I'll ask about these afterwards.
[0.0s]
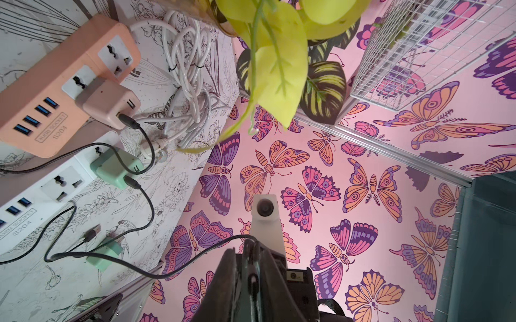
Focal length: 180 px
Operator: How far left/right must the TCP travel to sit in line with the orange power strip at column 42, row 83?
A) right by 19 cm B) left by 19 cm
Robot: B
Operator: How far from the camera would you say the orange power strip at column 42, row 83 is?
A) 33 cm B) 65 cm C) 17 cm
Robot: C
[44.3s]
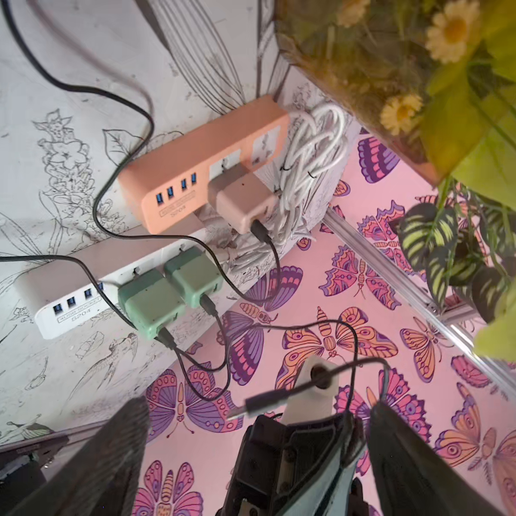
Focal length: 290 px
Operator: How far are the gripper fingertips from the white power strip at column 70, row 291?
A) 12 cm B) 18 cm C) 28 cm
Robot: B
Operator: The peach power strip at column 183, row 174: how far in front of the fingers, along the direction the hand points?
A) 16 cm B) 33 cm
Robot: A
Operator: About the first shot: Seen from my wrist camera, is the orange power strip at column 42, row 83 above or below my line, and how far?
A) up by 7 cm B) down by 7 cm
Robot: A
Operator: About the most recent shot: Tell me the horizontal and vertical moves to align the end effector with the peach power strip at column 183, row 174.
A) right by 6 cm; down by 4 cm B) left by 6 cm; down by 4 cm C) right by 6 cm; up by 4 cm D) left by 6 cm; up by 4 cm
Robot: D
